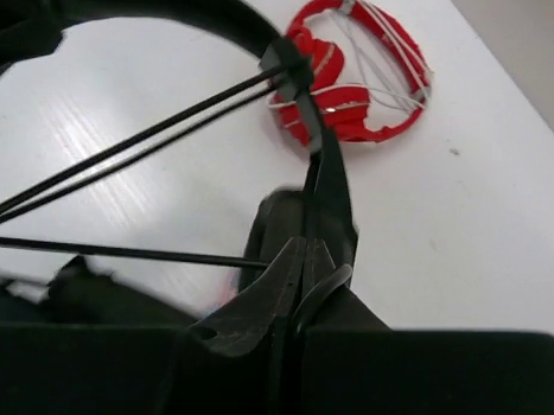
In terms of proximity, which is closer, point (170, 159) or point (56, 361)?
point (56, 361)

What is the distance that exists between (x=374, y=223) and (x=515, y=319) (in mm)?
196

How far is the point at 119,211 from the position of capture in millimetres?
449

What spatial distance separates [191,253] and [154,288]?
45mm

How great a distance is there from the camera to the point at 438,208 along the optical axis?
0.514 metres

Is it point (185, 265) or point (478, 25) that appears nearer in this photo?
point (185, 265)

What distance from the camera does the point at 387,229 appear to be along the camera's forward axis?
497mm

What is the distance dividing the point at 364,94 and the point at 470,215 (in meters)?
0.197

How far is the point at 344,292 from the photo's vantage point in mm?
96

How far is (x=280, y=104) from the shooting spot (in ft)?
1.435

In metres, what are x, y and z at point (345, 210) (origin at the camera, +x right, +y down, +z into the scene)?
(0.033, 0.001, 0.221)

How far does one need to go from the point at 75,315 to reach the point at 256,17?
136 millimetres

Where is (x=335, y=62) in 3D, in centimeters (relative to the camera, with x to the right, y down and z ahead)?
(5.7, -14.1, 44.4)

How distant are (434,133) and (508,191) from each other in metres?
0.115

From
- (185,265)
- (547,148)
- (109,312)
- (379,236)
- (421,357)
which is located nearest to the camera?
(421,357)

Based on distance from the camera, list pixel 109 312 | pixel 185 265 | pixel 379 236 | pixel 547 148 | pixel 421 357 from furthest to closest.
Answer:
pixel 547 148
pixel 379 236
pixel 185 265
pixel 109 312
pixel 421 357

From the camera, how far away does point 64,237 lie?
0.436 metres

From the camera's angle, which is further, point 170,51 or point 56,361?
point 170,51

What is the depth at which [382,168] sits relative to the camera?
0.511 m

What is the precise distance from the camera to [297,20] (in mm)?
486

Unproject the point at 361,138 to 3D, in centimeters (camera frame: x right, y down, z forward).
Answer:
(8.6, -7.1, 46.7)

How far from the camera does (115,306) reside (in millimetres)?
184

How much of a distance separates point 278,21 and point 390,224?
263mm
